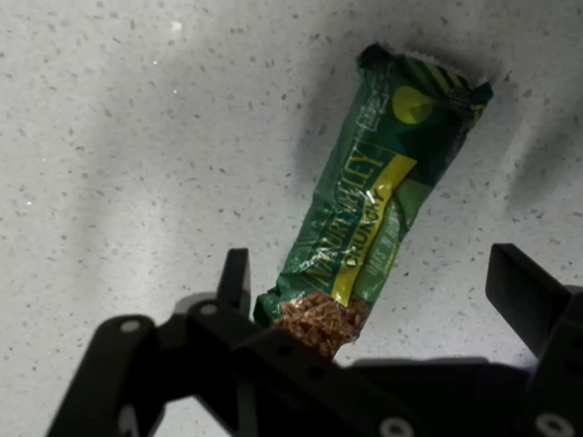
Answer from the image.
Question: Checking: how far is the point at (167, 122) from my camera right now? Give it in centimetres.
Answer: 18.1

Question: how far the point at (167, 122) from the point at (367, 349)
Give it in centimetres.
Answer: 14.2

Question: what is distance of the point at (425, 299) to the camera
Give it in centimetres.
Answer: 20.8

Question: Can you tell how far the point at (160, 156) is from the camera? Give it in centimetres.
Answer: 18.6

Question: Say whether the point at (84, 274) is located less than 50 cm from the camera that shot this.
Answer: Yes.

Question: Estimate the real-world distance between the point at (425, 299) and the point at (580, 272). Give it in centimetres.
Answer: 6.7

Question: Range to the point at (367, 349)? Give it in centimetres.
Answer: 22.1

